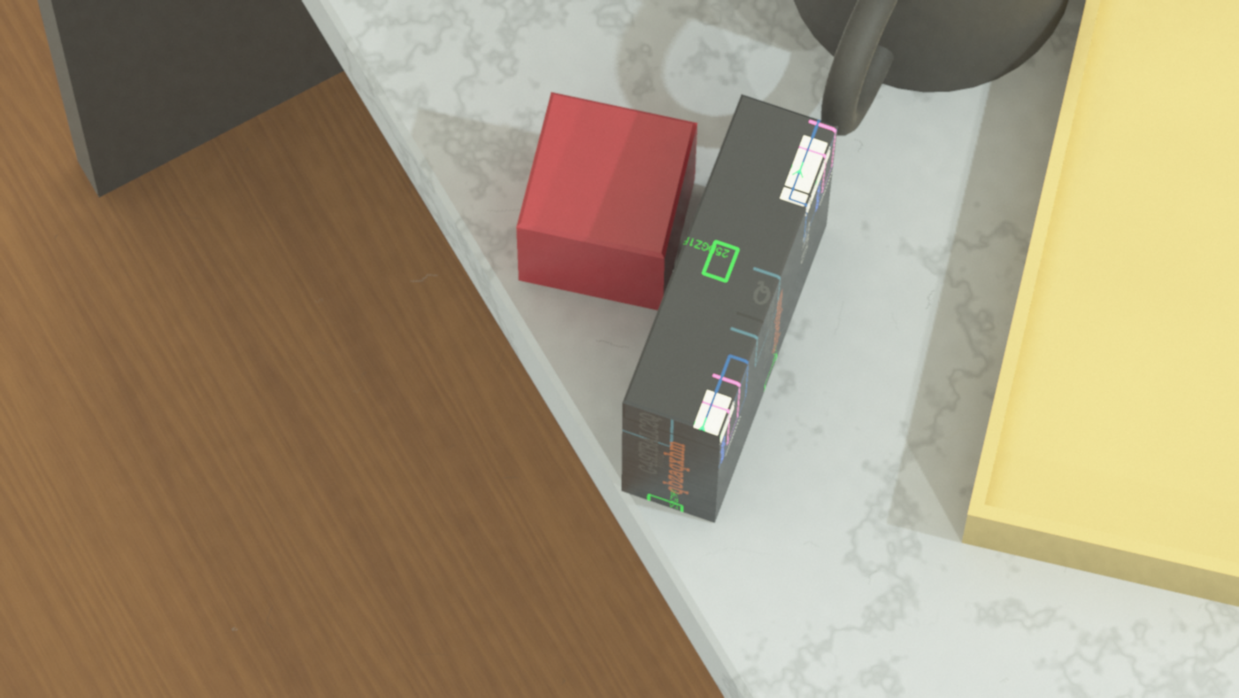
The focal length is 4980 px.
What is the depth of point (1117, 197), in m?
1.434
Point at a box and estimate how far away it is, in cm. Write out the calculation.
Pixel: (727, 308)
Opposite edges: (654, 501), (799, 114)
Size in the image = sqrt((799 - 654)^2 + (501 - 114)^2) = 413 px
True size: about 11.8 cm
Distance from the camera = focal length * true size / size in the image = 4980 * 11.8 / 413 = 142.3 cm
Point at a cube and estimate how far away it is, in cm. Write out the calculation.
Pixel: (606, 201)
Opposite edges: (586, 294), (626, 107)
Size in the image = sqrt((626 - 586)^2 + (294 - 107)^2) = 191 px
True size: about 5.7 cm
Distance from the camera = focal length * true size / size in the image = 4980 * 5.7 / 191 = 148.6 cm
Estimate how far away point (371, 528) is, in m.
2.103
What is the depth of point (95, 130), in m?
2.095
